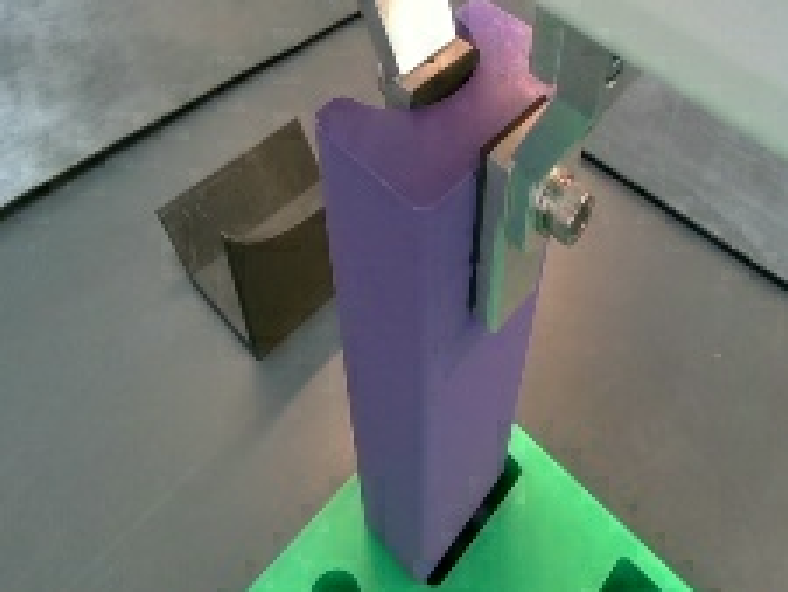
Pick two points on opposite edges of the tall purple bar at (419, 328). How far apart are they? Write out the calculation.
Real span ≈ 14.1 cm
Edges: (408, 568), (430, 106)
Span in pixels = √((430 − 408)² + (568 − 106)²) = 463 px
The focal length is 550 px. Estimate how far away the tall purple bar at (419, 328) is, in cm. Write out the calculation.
Distance = focal length × real span / span in pixels = 550 × 14.1 / 463 = 16.7 cm
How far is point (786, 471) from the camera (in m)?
0.311
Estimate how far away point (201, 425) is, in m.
0.324
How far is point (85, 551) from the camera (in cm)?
28.4
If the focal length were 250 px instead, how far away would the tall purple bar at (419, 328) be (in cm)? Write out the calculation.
Distance = focal length × real span / span in pixels = 250 × 14.1 / 463 = 7.6 cm
